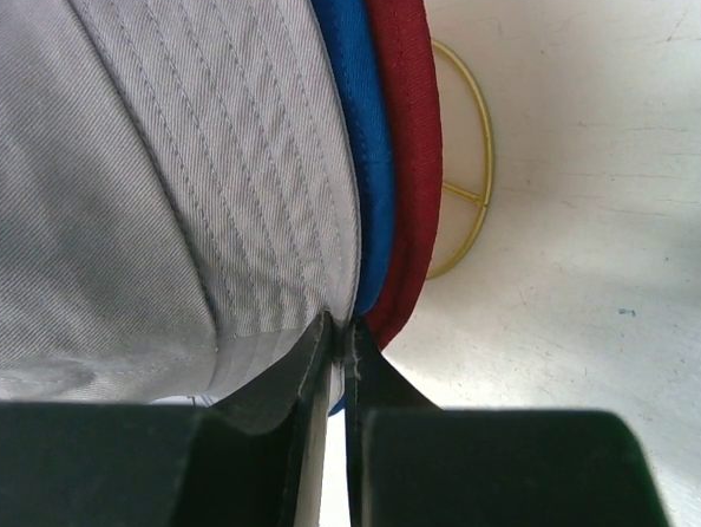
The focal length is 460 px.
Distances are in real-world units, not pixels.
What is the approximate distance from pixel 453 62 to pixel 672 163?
11.9cm

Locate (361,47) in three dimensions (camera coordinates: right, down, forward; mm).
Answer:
(3, -49, 105)

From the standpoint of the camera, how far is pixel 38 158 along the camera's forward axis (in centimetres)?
10.9

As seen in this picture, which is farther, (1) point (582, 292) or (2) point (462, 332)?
(2) point (462, 332)

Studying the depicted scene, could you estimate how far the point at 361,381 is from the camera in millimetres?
91

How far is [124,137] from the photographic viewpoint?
11.3cm

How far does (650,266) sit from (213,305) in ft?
0.538

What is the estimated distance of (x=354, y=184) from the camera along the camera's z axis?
11.6 centimetres

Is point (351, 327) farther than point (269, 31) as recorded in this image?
Yes

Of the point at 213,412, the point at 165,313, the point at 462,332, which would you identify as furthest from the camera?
the point at 462,332

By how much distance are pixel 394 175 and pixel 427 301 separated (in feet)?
0.599

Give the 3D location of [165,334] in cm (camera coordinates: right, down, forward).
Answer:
(-5.2, 2.0, 13.1)

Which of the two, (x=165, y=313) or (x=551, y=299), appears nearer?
(x=165, y=313)

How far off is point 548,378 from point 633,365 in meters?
0.044

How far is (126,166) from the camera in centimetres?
11.5

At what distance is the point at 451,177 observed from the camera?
25.7cm

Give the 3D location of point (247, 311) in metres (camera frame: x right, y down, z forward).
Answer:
(-0.030, 0.014, 0.136)

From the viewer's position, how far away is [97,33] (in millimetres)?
107

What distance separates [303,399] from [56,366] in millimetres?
86

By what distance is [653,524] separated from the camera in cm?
3.0

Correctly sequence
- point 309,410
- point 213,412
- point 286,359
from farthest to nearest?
point 286,359, point 309,410, point 213,412

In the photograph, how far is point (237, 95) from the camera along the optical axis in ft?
0.367
